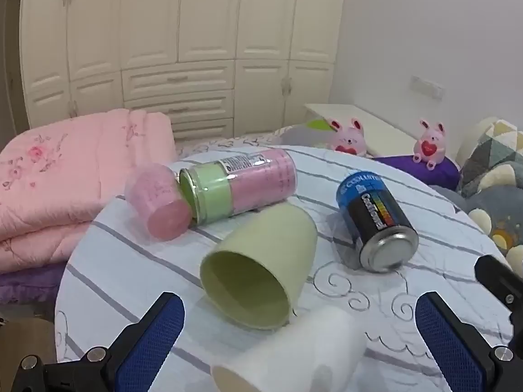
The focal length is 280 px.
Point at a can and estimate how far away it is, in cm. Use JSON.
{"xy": [377, 223], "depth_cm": 26.3}
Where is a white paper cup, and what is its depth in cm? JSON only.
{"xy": [293, 374], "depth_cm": 12.9}
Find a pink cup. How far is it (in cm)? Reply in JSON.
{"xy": [159, 200], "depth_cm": 26.4}
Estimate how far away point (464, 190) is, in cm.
88.2
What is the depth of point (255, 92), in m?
1.895
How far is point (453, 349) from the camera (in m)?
0.074
